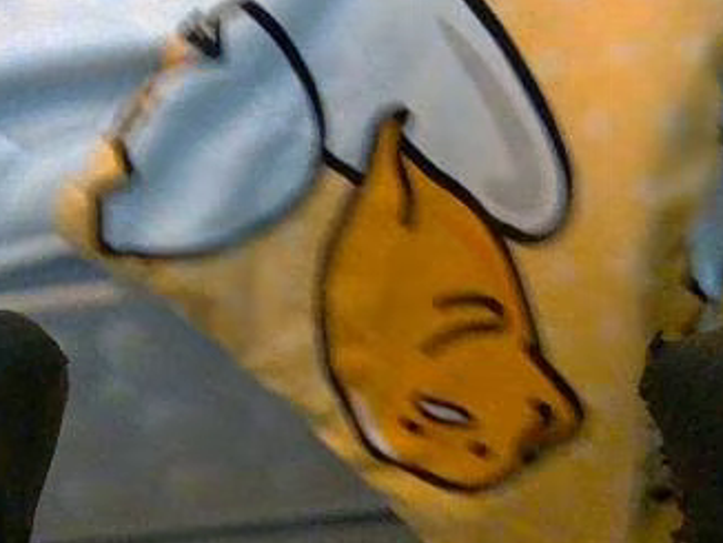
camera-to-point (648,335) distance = 0.364 m
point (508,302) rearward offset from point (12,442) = 0.298 m
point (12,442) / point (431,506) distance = 0.375 m
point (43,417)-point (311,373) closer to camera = point (43,417)
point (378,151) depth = 0.395 m
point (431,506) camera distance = 0.437 m
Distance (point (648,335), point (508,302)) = 0.055 m
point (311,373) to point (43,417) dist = 0.350 m
